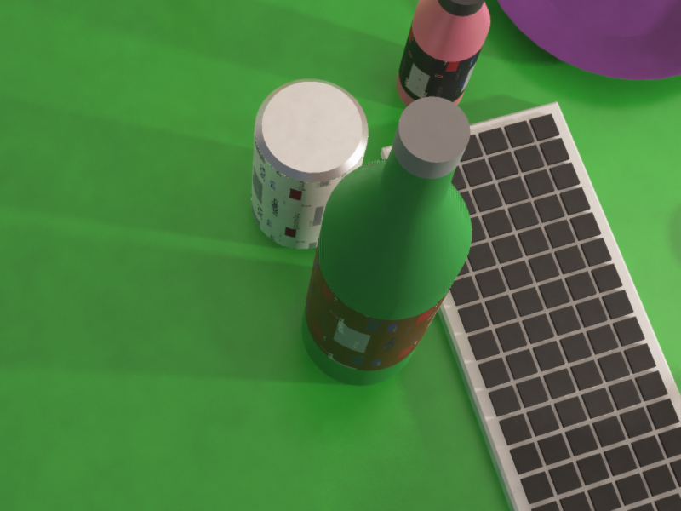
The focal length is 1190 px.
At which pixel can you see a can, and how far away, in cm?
(303,157), 67.7 cm

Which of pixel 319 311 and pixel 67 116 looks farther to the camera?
pixel 67 116

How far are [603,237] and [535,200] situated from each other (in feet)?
0.170

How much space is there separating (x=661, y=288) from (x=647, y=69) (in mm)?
156

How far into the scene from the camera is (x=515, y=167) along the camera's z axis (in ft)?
2.635

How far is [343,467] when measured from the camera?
2.436 ft

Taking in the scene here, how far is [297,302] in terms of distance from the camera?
776 millimetres

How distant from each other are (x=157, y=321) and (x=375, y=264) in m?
0.238

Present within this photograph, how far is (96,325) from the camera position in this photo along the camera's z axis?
0.759m

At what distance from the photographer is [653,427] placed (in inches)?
29.70

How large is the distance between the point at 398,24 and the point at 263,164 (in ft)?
0.709

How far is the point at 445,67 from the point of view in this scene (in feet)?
2.505

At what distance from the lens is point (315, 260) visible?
0.644 metres

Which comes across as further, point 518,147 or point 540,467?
point 518,147

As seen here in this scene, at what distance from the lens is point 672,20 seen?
0.868m

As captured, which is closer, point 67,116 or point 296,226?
point 296,226

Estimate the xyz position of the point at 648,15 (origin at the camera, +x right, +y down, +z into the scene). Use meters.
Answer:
(0.225, -0.175, 0.868)

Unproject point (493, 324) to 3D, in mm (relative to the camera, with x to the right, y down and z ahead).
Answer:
(99, 44, 767)
